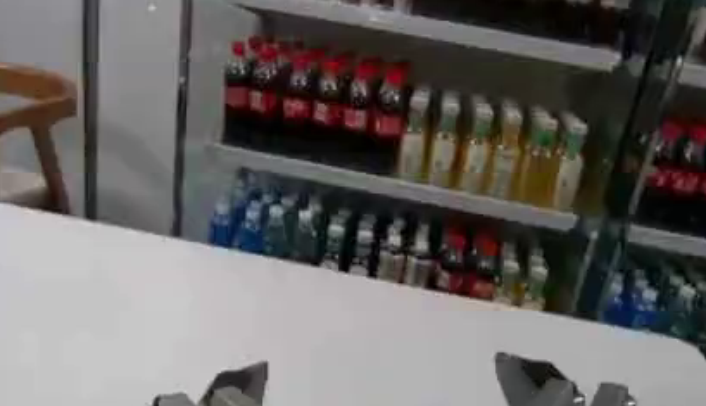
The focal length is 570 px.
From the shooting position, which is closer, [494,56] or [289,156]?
[289,156]

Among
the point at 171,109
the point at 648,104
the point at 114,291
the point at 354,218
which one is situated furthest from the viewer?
the point at 171,109

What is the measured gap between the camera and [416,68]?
1.614m

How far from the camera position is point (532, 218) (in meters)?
1.302

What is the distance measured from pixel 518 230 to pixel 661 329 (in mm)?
422

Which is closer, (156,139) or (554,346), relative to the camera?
(554,346)

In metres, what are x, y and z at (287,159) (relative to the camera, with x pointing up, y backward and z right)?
(0.097, -1.349, -0.151)

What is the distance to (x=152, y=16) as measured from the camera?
6.353ft

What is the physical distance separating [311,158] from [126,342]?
0.938m

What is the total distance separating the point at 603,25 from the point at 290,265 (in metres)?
0.971

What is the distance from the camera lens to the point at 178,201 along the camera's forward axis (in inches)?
53.33

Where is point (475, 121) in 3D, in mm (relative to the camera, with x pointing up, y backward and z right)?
(180, -1296, 276)

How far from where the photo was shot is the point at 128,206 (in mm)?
2135

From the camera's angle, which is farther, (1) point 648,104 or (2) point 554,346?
(1) point 648,104

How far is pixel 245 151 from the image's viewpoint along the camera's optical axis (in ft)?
4.472

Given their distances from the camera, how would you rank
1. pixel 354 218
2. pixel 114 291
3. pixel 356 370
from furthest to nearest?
pixel 354 218
pixel 114 291
pixel 356 370

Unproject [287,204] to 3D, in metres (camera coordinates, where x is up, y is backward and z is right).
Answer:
(-0.007, -1.473, -0.166)

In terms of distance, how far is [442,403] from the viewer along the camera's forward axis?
43.6cm

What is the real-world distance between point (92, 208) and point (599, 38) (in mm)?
1777

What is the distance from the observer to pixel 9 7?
6.658 ft

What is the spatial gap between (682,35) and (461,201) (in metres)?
0.537

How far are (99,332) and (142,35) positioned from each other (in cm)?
170.5

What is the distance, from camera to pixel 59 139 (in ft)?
6.960
